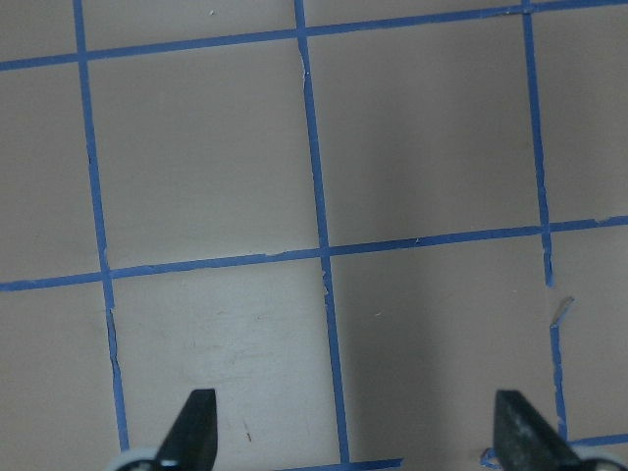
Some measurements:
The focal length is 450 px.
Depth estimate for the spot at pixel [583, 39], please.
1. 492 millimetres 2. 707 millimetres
1
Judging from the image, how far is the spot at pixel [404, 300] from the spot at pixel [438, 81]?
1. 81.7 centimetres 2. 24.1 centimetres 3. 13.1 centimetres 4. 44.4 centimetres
2
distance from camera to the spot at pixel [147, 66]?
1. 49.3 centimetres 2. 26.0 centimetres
1
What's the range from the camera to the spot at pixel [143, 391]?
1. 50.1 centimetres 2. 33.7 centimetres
1
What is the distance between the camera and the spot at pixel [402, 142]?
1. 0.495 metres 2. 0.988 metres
1
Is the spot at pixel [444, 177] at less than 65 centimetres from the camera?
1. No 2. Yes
2
